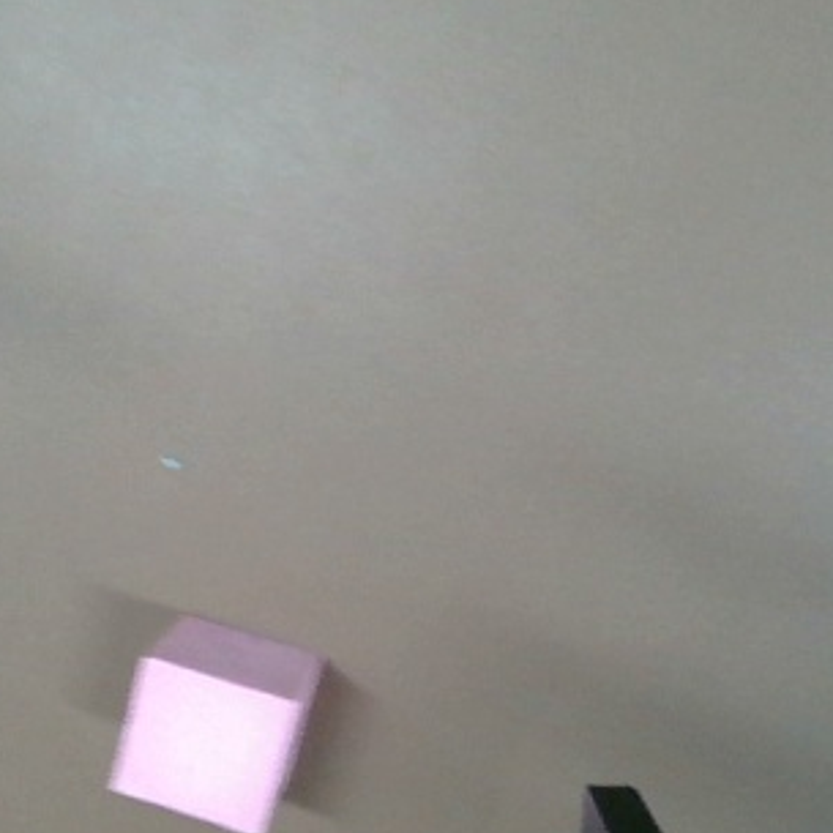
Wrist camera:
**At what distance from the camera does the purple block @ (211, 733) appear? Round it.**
Roughly 16 inches

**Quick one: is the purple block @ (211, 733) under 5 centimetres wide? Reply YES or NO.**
NO

